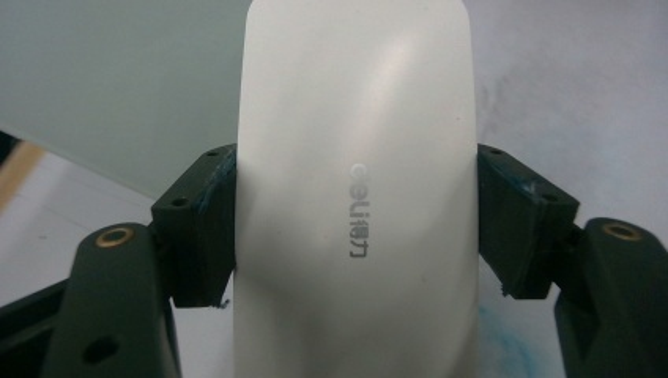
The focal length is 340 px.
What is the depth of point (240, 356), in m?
0.090
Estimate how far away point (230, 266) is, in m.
0.087
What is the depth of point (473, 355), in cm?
9.3
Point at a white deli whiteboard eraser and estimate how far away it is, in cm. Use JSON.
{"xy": [355, 279], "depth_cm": 8.9}
